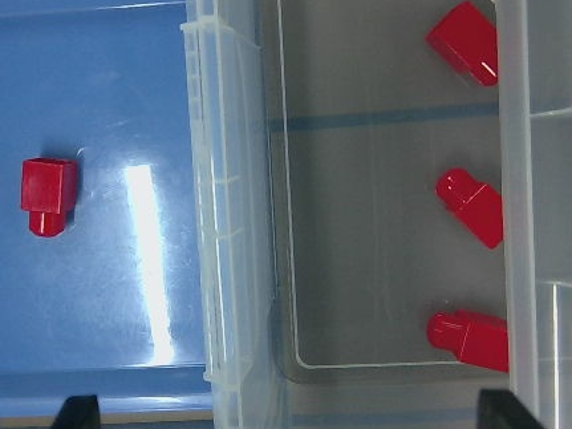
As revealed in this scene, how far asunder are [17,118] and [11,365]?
0.20 meters

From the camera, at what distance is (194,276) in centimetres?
48.5

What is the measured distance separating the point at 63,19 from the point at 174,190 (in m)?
0.16

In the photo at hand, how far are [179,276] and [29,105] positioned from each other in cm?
17.9

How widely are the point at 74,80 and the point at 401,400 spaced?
14.09 inches

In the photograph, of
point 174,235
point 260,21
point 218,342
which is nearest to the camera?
point 218,342

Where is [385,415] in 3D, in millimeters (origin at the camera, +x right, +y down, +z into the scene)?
(78, 158, 503)

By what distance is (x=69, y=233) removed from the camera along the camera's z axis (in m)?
0.48

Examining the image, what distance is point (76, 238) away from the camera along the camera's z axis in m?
0.48

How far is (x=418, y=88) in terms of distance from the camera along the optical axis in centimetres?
46.0

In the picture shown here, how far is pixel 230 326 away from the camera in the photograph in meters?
0.31

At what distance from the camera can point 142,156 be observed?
471mm

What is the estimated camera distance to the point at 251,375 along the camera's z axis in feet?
1.15

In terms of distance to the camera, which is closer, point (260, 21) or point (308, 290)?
point (260, 21)

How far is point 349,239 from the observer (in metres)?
0.48

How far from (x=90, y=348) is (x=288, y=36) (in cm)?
29.4

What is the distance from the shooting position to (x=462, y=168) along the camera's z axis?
469mm

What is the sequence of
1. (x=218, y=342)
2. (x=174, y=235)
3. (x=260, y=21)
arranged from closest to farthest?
(x=218, y=342)
(x=260, y=21)
(x=174, y=235)

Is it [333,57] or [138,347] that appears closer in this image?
[333,57]

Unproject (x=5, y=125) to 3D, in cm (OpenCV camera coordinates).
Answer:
(-22.0, -7.0, 46.6)

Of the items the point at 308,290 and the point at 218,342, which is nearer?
the point at 218,342

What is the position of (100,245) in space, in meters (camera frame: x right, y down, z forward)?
(-0.148, 0.025, 0.482)

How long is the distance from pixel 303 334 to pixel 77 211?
203 millimetres
